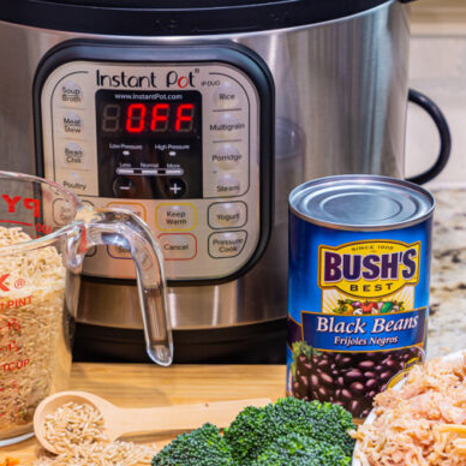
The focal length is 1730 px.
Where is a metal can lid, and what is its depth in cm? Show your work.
Position in the image: (362, 202)
Endpoints: (290, 201), (432, 204)
Size in pixels = √((432 − 290)² + (204 − 201)²) = 142 px
True size ≈ 7.2 cm
Distance = focal length × true size ÷ size in pixels = 1730 × 7.2 ÷ 142 = 87.7 cm
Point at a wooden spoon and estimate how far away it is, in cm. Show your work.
Position in the image: (141, 417)
Endpoints: (33, 417), (270, 400)
Size in pixels = √((270 − 33)² + (417 − 400)²) = 238 px
True size ≈ 12.3 cm
Distance = focal length × true size ÷ size in pixels = 1730 × 12.3 ÷ 238 = 89.4 cm
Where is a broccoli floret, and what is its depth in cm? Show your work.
Position in the image: (286, 423)
Endpoints: (225, 432), (352, 419)
Size in pixels = √((352 − 225)² + (432 − 419)²) = 128 px
True size ≈ 6.2 cm
Distance = focal length × true size ÷ size in pixels = 1730 × 6.2 ÷ 128 = 83.8 cm
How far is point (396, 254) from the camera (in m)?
0.839
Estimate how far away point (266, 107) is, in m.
0.865
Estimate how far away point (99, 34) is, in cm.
84.9
